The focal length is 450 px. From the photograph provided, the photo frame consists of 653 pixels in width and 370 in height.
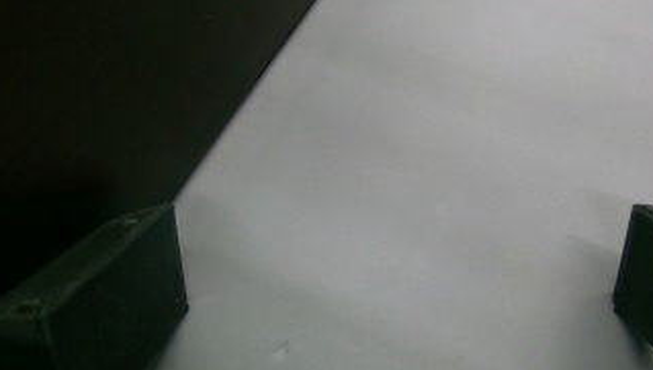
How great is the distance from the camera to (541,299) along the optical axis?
0.322ft

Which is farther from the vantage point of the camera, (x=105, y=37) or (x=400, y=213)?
(x=400, y=213)

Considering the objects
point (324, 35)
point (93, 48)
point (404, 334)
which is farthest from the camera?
point (324, 35)

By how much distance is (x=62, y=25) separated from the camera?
2.52 inches

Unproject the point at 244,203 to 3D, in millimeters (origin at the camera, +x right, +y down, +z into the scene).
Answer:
(-20, 5, 113)

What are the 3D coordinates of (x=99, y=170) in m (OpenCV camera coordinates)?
(-0.041, -0.003, 0.083)

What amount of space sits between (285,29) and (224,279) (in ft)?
0.244

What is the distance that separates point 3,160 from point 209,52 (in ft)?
0.159

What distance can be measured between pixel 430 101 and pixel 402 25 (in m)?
0.030

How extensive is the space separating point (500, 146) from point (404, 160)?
2.7 cm

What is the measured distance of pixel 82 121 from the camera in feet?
0.245

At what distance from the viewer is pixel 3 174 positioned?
2.63 inches

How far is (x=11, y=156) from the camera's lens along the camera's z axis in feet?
0.217

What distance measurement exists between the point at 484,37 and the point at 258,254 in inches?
3.74

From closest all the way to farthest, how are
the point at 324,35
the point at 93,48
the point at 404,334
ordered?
the point at 93,48, the point at 404,334, the point at 324,35

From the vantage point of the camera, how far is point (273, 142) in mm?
121

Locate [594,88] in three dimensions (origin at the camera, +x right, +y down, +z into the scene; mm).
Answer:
(79, -28, 125)

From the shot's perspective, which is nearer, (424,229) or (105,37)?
(105,37)

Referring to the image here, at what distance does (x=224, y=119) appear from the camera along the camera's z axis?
11.9 cm

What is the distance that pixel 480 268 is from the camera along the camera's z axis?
102 mm

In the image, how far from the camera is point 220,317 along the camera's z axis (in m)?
0.100

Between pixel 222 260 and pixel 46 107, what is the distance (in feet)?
0.168

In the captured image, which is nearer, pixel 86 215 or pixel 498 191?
pixel 86 215
